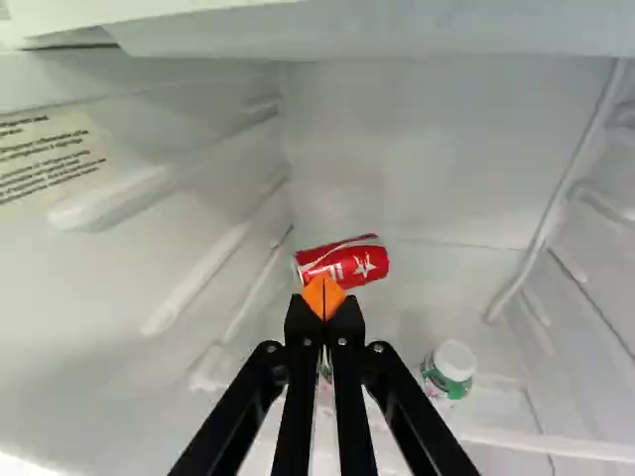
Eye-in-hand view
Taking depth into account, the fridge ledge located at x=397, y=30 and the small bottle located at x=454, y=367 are twenty-eight centimetres apart.
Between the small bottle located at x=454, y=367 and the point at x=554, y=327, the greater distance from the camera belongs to the point at x=554, y=327.
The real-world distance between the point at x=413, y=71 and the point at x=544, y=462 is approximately fifty centimetres.
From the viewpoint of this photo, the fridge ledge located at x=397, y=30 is seven centimetres away.
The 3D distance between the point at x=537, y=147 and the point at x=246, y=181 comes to thirty-four centimetres.
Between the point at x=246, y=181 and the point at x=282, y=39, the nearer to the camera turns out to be the point at x=282, y=39.
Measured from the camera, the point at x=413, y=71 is twenty-seven centimetres away.
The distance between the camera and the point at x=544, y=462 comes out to twenty-eight centimetres.
